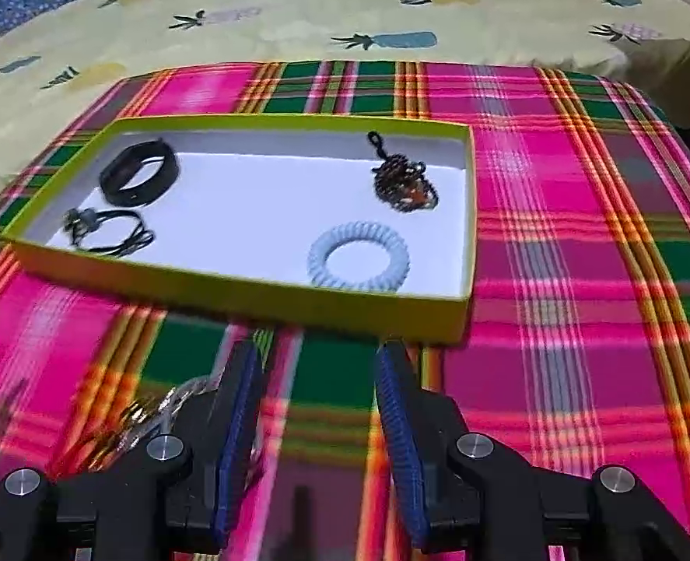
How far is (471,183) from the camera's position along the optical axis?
26.9 cm

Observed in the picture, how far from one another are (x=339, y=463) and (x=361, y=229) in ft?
0.435

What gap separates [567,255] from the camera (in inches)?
10.02

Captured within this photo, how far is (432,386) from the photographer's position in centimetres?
20.7

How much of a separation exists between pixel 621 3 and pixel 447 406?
49.51 inches

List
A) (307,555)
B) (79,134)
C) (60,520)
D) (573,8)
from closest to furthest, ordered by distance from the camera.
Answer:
(60,520) < (307,555) < (79,134) < (573,8)

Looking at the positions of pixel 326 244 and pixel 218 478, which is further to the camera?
pixel 326 244

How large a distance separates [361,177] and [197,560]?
0.246 metres

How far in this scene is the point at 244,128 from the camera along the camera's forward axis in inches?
13.04

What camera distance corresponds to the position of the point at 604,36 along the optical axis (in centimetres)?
70.1

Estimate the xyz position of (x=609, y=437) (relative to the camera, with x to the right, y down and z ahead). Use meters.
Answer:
(0.117, 0.072, 0.181)

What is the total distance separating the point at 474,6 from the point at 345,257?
815mm

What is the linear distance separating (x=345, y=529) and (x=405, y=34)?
0.743m

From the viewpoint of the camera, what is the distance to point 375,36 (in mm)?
712

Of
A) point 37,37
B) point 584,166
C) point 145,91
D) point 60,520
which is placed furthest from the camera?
point 37,37

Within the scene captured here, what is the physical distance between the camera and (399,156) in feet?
0.947

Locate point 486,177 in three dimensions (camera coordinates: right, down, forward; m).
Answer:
(0.096, -0.068, 0.309)

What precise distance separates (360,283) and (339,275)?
13mm

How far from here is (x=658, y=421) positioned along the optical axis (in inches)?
7.15

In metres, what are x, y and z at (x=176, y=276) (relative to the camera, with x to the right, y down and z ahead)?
(-0.082, -0.001, 0.223)

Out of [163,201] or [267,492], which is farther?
[163,201]

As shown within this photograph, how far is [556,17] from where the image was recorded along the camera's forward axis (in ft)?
2.560
